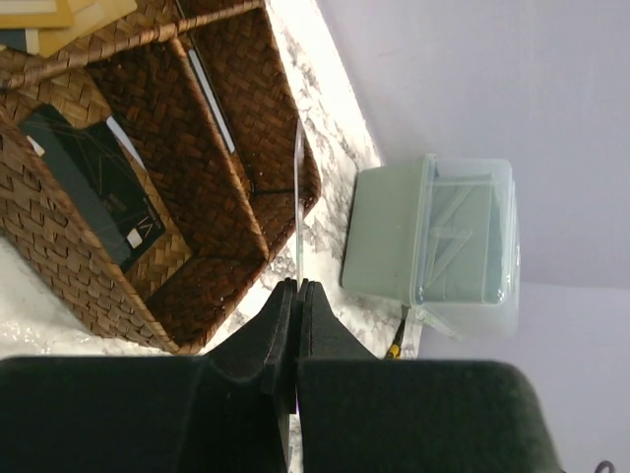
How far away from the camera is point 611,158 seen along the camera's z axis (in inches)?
21.91

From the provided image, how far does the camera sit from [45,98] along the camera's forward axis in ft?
0.710

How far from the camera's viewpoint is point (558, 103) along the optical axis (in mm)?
509

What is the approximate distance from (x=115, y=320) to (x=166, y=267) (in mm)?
83

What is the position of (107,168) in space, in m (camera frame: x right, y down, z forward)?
(-0.136, -0.047, 0.247)

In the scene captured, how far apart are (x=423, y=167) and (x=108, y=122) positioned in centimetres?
39.1

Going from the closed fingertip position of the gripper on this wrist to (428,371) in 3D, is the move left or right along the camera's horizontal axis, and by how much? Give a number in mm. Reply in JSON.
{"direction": "right", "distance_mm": 16}

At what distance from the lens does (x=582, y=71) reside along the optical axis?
0.462m

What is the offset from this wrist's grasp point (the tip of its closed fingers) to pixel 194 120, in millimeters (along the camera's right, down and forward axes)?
(-66, -90, 77)

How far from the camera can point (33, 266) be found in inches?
8.21

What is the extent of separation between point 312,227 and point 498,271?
0.228 meters

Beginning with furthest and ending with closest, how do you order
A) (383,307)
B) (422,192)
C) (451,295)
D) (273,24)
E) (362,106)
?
(383,307)
(362,106)
(422,192)
(451,295)
(273,24)

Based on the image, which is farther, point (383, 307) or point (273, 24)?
point (383, 307)

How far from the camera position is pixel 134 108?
0.239 meters

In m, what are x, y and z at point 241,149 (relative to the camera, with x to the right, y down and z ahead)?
(-0.069, -0.083, 0.349)

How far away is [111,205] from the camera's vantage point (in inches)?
9.78

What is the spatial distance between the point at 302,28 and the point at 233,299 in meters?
0.357

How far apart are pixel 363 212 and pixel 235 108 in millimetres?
278

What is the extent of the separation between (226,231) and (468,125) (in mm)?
458

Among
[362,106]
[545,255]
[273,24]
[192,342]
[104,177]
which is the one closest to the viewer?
[192,342]

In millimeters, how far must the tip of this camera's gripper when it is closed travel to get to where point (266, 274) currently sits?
256

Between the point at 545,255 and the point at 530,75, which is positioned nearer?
the point at 530,75

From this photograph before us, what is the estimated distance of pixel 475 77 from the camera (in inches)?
20.15

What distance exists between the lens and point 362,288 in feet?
1.720

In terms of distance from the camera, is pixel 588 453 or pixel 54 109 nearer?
pixel 54 109

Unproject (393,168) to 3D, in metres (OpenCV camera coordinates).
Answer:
(0.107, -0.104, 0.553)

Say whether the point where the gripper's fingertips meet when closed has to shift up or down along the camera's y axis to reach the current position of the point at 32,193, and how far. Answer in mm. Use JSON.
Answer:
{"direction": "up", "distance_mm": 39}
